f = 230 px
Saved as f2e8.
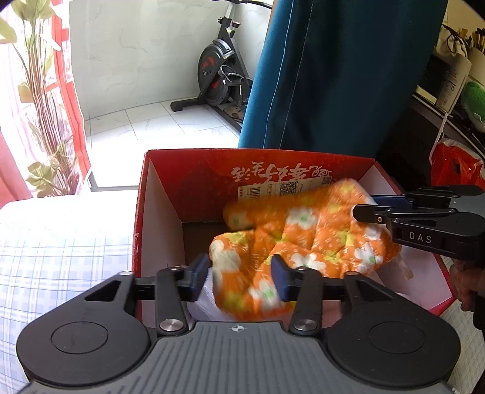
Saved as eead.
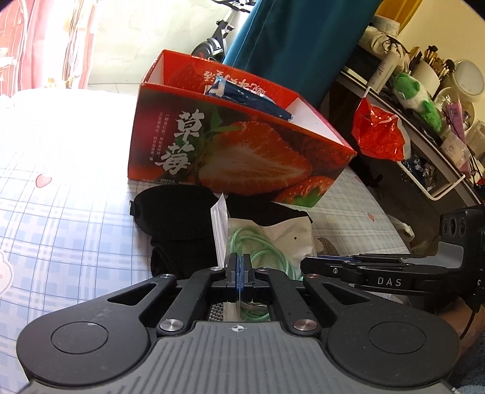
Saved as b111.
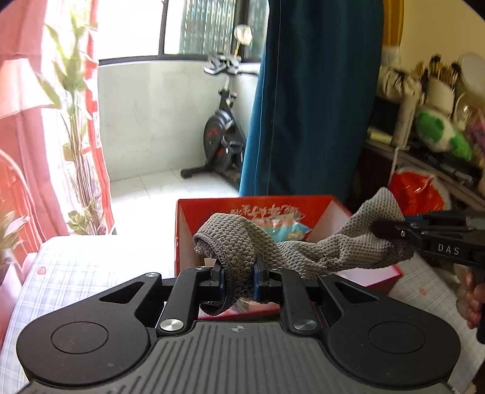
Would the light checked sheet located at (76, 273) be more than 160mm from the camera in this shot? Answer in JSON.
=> {"result": true}
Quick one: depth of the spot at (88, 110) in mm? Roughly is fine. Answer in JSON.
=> {"result_mm": 635}
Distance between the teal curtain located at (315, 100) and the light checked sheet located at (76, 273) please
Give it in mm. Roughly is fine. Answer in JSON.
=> {"result_mm": 611}
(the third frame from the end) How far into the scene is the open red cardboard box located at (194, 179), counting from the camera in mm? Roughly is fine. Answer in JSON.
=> {"result_mm": 249}
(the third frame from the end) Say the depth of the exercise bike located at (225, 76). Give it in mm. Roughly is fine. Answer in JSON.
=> {"result_mm": 1032}
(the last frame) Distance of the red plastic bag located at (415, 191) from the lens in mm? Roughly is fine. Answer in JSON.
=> {"result_mm": 379}
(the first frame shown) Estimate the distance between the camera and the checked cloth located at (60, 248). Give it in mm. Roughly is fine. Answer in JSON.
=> {"result_mm": 251}
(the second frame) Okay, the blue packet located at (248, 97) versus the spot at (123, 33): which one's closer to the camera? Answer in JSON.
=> {"result": "blue packet located at (248, 97)"}
